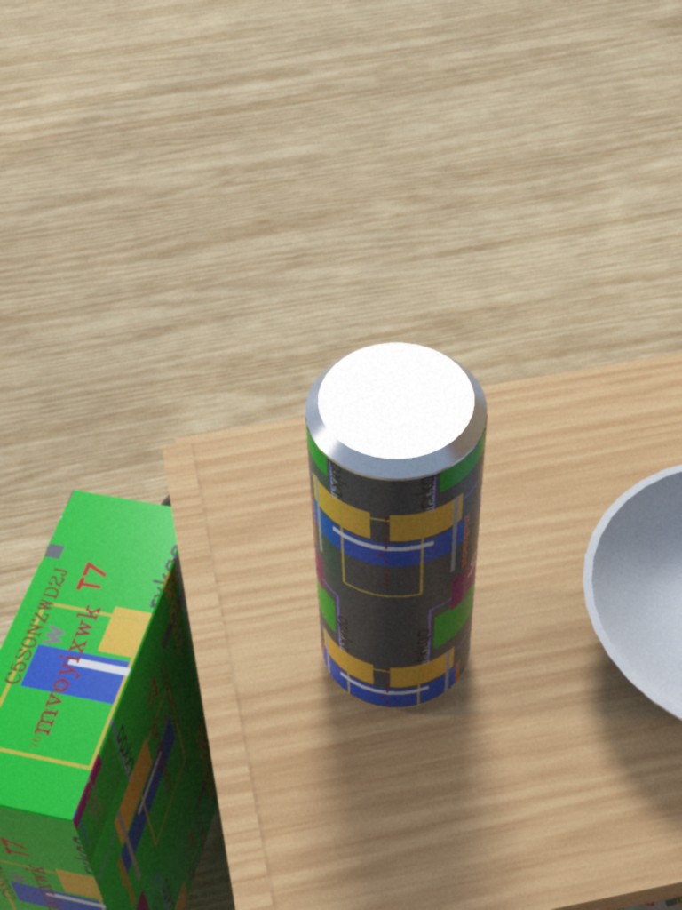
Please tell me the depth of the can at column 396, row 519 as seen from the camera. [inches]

approximately 16.3 inches

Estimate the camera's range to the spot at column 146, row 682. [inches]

approximately 24.5 inches

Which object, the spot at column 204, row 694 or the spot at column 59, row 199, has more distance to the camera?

the spot at column 59, row 199

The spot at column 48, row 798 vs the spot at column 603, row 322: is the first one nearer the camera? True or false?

true

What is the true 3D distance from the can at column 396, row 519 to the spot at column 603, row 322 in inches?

approximately 60.6 inches

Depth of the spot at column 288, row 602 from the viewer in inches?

approximately 20.9 inches

